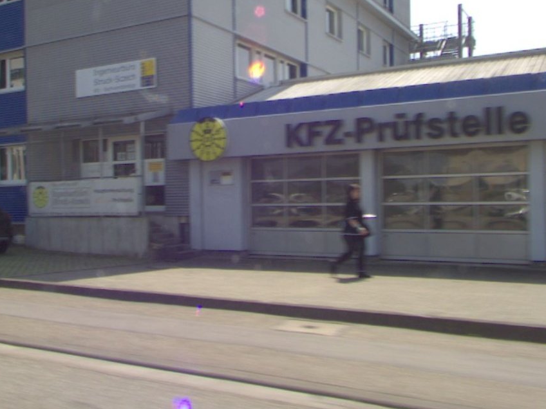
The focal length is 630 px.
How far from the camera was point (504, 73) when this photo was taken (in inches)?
643

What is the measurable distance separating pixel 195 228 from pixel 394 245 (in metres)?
5.27

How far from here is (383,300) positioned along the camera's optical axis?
9.13 meters

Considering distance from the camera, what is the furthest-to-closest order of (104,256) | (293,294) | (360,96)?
(104,256) → (360,96) → (293,294)

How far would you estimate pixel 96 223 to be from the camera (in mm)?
16685

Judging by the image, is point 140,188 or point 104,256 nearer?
point 104,256

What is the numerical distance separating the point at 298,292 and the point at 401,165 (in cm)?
1529

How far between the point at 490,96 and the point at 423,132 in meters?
1.45

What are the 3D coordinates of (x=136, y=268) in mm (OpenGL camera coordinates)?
(-3057, -1379, -13918)

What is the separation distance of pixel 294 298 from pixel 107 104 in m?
11.1

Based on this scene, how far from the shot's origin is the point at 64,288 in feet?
29.8

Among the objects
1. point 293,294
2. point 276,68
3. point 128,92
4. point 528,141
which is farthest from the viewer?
point 276,68

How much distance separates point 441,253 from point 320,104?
13.9ft

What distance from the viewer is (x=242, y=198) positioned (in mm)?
16441

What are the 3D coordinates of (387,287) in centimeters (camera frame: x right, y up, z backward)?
(183, -130, -1050)

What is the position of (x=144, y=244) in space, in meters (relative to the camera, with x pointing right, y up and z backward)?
(-3.31, -1.00, -15.97)

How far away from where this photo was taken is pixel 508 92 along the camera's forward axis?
43.0ft

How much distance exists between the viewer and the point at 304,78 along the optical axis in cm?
2389

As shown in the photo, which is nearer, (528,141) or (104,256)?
(528,141)

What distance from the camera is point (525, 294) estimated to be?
998 centimetres

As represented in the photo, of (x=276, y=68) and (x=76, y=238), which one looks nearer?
(x=76, y=238)

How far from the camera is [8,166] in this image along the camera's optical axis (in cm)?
2054

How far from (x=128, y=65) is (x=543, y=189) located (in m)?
11.2
